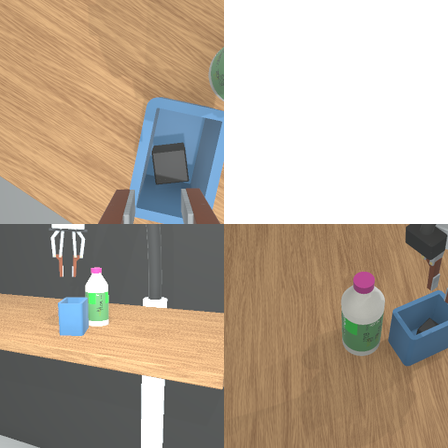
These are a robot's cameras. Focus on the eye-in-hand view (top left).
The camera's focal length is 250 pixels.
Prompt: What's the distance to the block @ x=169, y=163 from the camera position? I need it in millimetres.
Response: 227mm

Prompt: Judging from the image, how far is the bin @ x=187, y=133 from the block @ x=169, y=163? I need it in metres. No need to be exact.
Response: 0.04m

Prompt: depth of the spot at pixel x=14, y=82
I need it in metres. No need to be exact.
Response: 0.30m

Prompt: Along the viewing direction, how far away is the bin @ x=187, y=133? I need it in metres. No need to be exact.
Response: 0.25m

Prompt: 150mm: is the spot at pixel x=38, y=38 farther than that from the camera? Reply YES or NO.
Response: YES

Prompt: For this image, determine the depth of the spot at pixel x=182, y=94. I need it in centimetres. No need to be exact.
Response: 25cm

